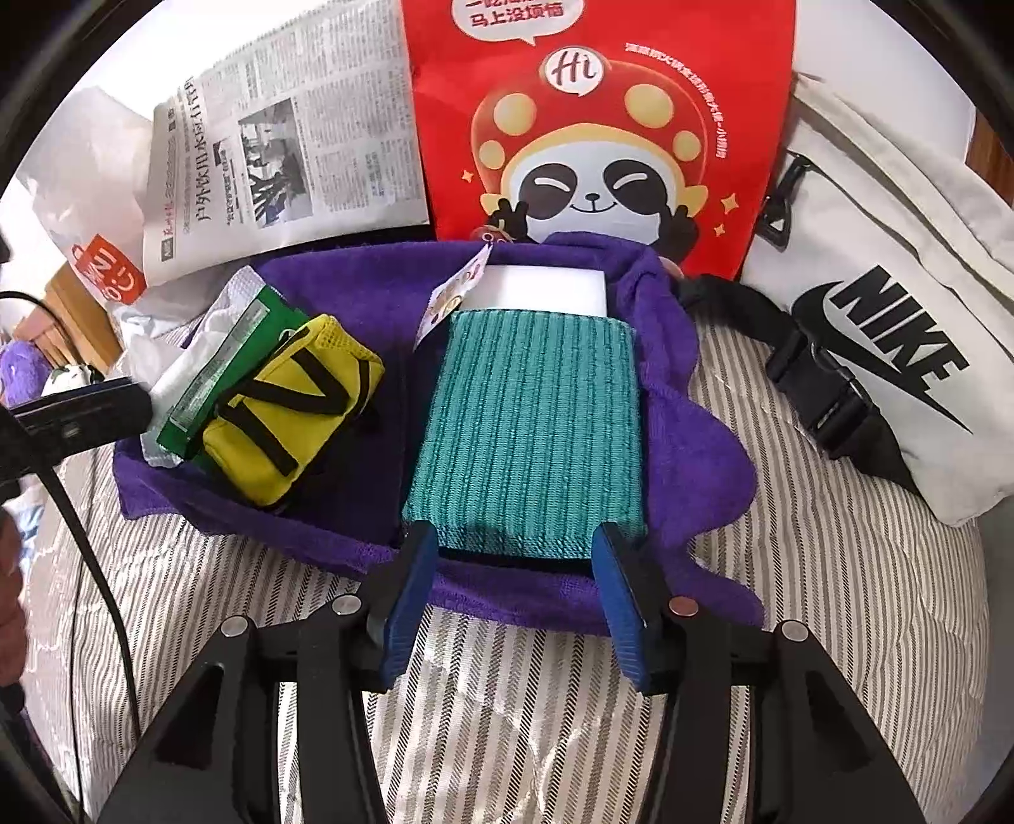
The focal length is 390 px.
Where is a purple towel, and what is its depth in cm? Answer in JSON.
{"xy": [343, 525], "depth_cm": 17.0}
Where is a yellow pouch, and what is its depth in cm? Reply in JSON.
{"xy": [279, 416], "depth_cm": 17.4}
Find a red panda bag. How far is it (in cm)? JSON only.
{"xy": [635, 121], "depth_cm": 16.5}
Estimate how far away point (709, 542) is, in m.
0.160
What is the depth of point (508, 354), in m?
0.167
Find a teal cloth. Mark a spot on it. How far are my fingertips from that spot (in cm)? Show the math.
Where the fingertips would meet: at (518, 537), depth ≈ 12.9 cm
Teal cloth: at (530, 456), depth ≈ 14.3 cm
Forward = object depth − fingertip depth = 14.3 − 12.9 = 1.4 cm
Right of the fingertips ≈ 0.4 cm
Down from the fingertips ≈ -2.7 cm
Distance = √(forward² + right² + down²) = √(1.4² + 0.4² + (-2.7)²) = 3.1 cm
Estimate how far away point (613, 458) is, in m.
0.138
